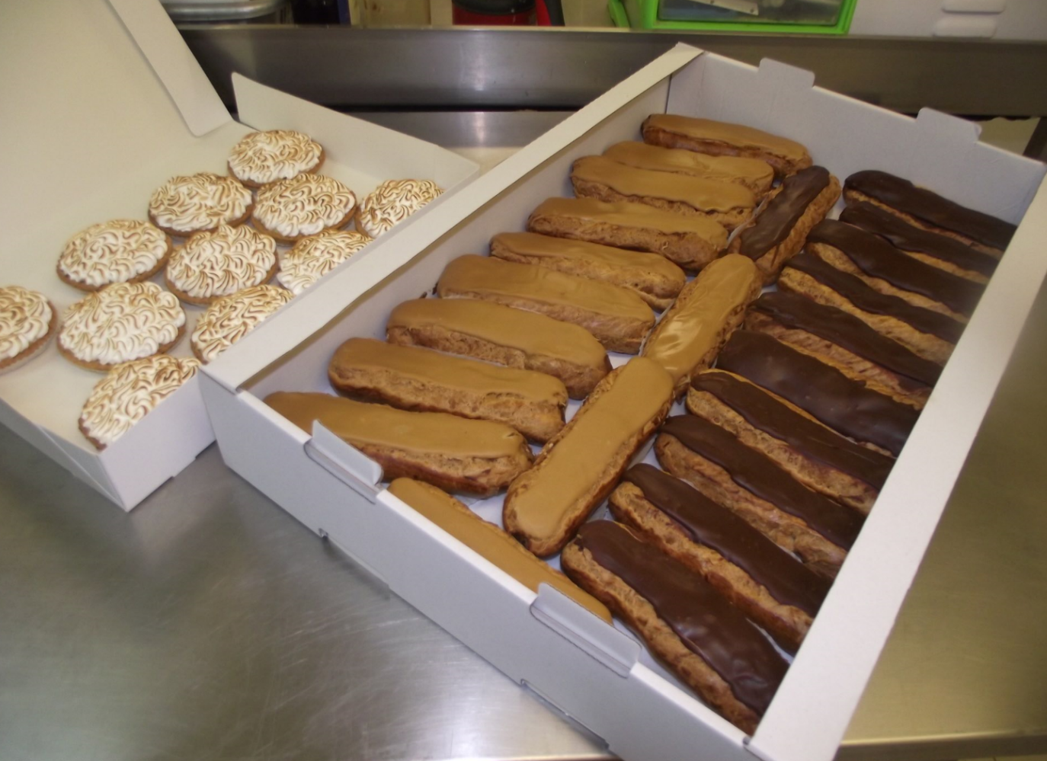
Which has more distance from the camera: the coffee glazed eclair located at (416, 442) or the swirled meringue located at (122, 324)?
The swirled meringue
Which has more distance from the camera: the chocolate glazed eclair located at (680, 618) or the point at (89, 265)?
The point at (89, 265)
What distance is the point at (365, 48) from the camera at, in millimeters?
783mm
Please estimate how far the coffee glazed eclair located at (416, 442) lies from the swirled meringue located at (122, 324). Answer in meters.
0.217m
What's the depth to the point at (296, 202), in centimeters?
73.8cm
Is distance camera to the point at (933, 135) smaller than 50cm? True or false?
False
